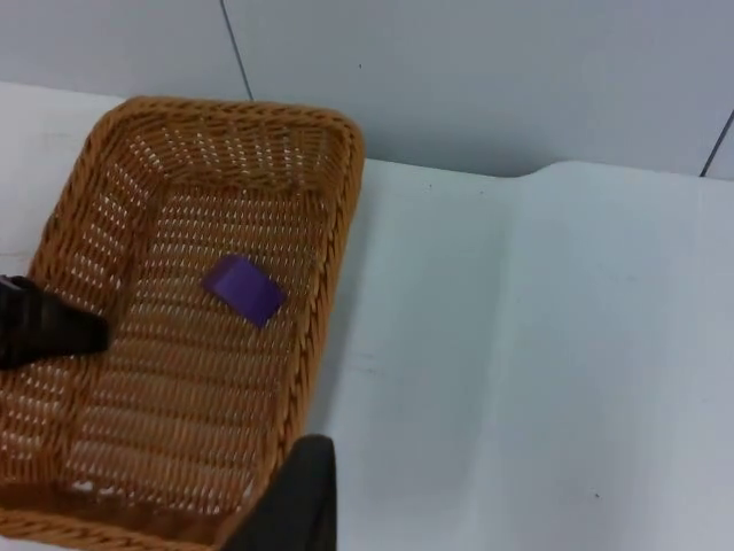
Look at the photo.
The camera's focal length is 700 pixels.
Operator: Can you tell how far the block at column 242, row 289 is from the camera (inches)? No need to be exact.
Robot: 21
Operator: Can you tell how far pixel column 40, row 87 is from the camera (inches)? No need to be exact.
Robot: 29
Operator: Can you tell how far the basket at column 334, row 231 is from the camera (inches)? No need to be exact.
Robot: 20
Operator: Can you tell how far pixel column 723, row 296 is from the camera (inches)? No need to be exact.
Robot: 21
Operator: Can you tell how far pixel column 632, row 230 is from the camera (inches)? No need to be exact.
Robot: 23
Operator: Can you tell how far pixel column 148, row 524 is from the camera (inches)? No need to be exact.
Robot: 18
